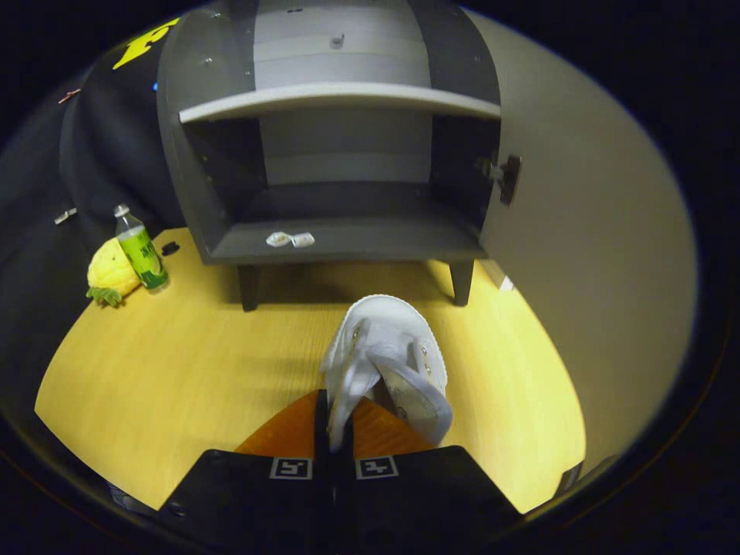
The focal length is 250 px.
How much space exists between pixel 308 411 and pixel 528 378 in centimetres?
30.1

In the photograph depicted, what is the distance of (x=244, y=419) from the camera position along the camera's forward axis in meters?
0.205

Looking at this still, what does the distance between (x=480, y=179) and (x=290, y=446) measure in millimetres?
348

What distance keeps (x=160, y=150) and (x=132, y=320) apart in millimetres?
515

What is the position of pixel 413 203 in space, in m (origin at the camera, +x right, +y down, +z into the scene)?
(0.075, -0.140, 0.398)

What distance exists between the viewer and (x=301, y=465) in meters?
0.060

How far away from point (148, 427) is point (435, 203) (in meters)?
0.566

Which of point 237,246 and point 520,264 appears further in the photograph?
point 237,246

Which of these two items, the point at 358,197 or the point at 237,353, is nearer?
the point at 237,353

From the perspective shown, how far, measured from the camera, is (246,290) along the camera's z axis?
32.7cm

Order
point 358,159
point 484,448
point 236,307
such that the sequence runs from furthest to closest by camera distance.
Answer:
point 358,159 → point 236,307 → point 484,448

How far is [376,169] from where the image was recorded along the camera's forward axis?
49.7 cm

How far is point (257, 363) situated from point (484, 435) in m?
0.287

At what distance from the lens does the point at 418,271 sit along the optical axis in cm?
42.8

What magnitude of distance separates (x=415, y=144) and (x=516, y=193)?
0.345 meters

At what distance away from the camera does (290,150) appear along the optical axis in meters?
0.448

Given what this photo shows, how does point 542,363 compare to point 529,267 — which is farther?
point 542,363

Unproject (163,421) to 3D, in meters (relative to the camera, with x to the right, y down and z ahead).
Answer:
(-0.237, 0.197, 0.174)

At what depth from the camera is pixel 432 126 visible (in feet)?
1.406

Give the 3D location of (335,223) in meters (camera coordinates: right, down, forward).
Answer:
(-0.043, -0.081, 0.320)

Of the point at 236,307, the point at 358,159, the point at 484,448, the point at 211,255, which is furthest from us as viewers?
the point at 358,159

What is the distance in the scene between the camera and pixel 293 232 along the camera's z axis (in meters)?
0.296

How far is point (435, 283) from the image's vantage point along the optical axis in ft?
1.332
